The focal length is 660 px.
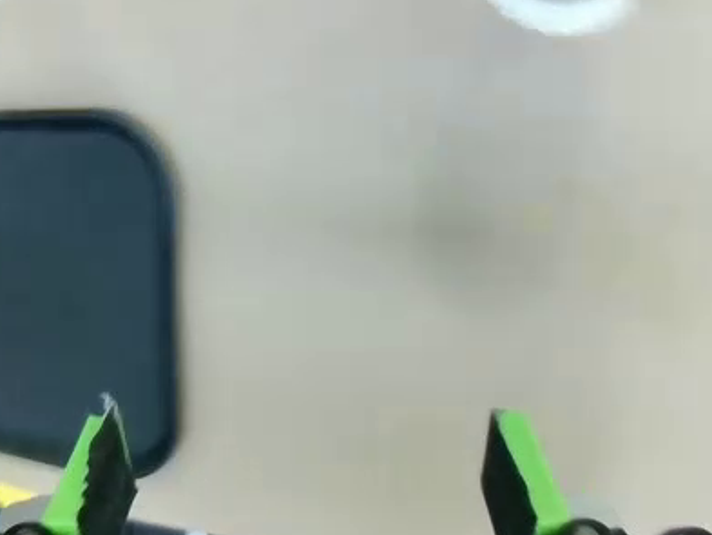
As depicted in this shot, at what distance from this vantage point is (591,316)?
15.00 inches

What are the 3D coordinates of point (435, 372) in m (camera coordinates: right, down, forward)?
(0.050, 0.065, 0.404)

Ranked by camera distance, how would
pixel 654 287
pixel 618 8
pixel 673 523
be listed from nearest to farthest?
pixel 618 8 < pixel 654 287 < pixel 673 523

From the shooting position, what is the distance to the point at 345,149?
37.5 cm

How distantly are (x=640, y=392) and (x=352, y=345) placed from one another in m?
0.188

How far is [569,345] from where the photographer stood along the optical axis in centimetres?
38.8

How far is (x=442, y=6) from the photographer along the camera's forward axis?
1.136 feet

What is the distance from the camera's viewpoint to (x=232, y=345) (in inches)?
16.40

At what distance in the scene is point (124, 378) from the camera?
16.94 inches

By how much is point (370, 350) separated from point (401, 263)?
0.194ft

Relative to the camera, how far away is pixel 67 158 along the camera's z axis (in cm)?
39.3

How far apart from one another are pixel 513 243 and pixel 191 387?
0.230 m

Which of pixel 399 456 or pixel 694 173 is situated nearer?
pixel 694 173

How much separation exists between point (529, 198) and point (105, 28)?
27.9 cm

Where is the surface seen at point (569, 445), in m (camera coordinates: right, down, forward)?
(0.141, 0.116, 0.405)

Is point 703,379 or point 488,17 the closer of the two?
point 488,17

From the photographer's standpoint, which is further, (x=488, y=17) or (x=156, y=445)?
(x=156, y=445)

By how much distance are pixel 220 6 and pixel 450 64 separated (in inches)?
5.47

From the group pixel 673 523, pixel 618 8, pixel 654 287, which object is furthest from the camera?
pixel 673 523

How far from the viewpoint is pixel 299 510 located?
1.460ft

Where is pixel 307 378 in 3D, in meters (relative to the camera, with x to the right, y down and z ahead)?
(-0.031, 0.071, 0.416)

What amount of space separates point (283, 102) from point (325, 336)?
5.71 inches

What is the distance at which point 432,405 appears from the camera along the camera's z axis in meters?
0.410
